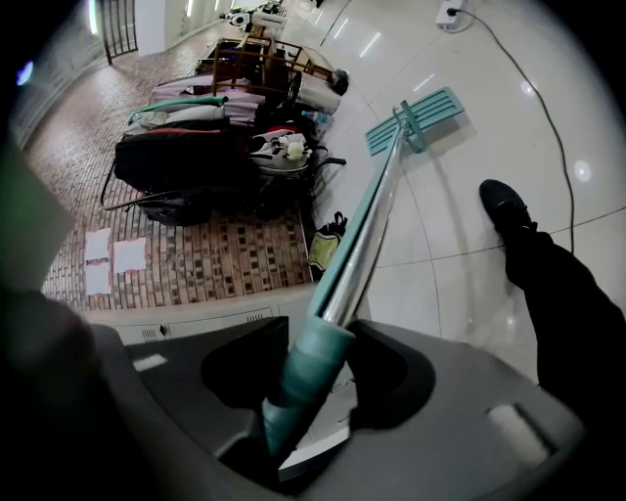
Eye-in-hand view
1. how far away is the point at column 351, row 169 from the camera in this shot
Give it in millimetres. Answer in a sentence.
The point at column 351, row 169 sits 747 mm from the camera.
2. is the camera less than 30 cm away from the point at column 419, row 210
no
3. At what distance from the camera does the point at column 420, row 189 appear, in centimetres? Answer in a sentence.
The distance from the camera to the point at column 420, row 189 is 45.6 cm.
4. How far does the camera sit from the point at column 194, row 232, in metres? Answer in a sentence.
The distance from the camera to the point at column 194, row 232 is 0.800 m.
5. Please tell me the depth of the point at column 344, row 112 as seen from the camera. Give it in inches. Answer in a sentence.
The distance from the camera to the point at column 344, row 112 is 27.5 in.
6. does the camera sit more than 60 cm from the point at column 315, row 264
yes
